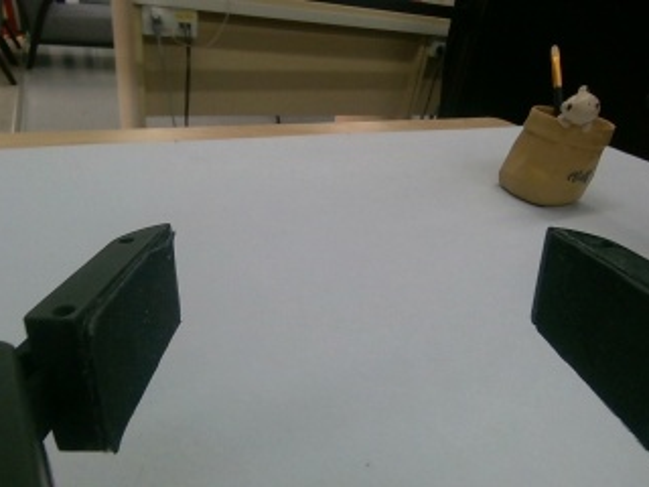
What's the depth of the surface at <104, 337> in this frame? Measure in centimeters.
~6.8 cm

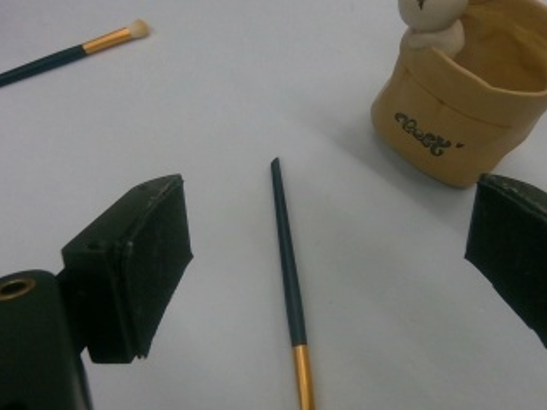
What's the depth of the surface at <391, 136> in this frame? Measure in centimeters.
~21.0 cm

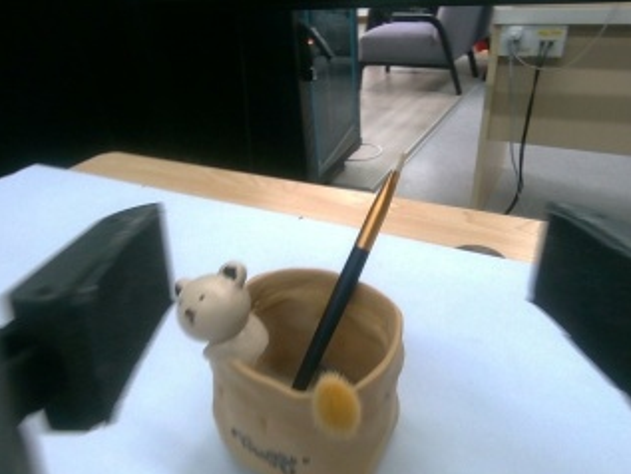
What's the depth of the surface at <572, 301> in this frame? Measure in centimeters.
~8.6 cm

